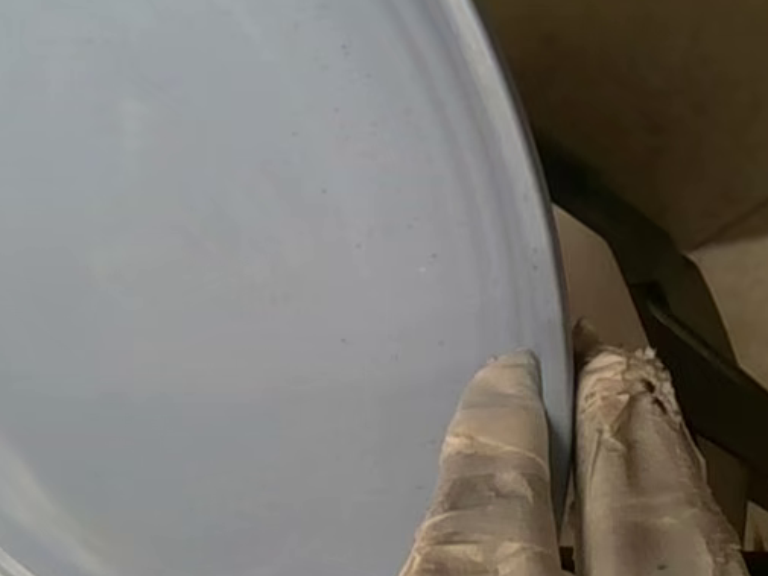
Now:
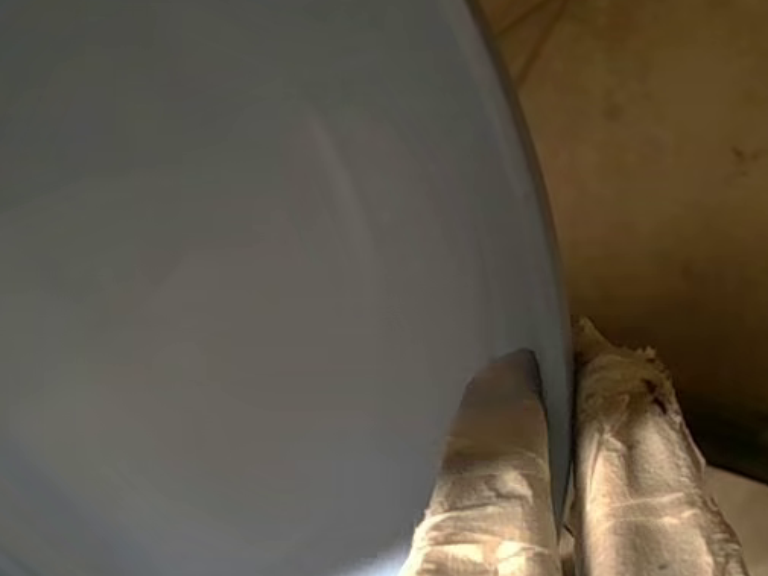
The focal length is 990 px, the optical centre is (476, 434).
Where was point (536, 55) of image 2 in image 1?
out of view
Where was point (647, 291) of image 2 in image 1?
[505, 52]
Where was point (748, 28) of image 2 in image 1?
out of view
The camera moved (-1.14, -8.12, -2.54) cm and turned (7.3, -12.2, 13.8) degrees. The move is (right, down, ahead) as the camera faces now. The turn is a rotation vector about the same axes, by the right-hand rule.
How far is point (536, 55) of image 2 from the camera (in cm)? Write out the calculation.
In image 1: out of view, so can't triangulate
Estimated depth ≈ 64.8 cm
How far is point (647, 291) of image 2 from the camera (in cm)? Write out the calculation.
In image 1: (505, 52)
Lens distortion: small
Corrected for the turn = (505, 52) rotated by (-7.3, 12.2, -13.8) degrees = (637, 163)
Shift in y = 163 - 291 = -128 px
Pixels from centre = 163 - 434 = -271 px
Depth = (focal length × move down - pixels from centre × move ahead) / shift = (990 × (-8.12) - (-271) × (-2.54)) / (-128) = (-8038.8 - 688.34) / (-128) = -8727.14 / (-128) = 68.2 cm
